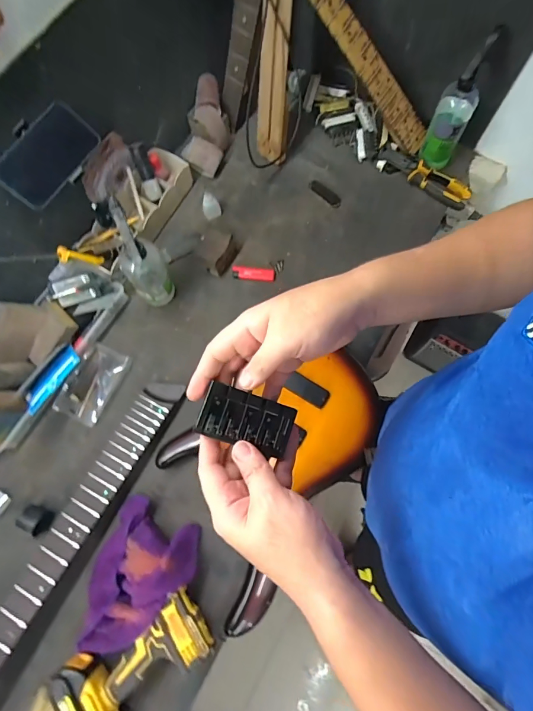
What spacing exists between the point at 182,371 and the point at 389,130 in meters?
0.644

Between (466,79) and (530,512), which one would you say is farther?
(466,79)

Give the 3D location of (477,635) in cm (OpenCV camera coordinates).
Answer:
(14.6, 19.3, 26.3)

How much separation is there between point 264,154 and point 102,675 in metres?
0.964

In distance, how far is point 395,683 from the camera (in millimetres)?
270

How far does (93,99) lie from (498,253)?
2.401 ft

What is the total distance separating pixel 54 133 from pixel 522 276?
24.85 inches

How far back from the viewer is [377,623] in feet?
0.972

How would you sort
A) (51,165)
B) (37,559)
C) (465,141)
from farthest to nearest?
1. (465,141)
2. (37,559)
3. (51,165)

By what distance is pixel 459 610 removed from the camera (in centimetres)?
27.9

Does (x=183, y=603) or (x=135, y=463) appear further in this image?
(x=135, y=463)

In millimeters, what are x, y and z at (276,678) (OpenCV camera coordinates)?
(34, 1090, 1315)

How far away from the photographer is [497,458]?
0.824 ft

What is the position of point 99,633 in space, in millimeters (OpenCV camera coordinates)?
(-258, 428, 607)

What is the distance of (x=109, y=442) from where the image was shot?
66.3 cm

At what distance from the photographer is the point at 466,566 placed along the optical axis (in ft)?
0.885

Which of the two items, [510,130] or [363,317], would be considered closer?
[363,317]

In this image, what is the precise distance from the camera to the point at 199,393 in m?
0.364

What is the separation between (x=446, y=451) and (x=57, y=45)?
80.8 cm

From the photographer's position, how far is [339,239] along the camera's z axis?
75.8 centimetres

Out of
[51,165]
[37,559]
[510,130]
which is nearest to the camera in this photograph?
[51,165]

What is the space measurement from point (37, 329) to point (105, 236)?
20.8 cm

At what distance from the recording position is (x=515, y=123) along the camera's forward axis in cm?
70.5
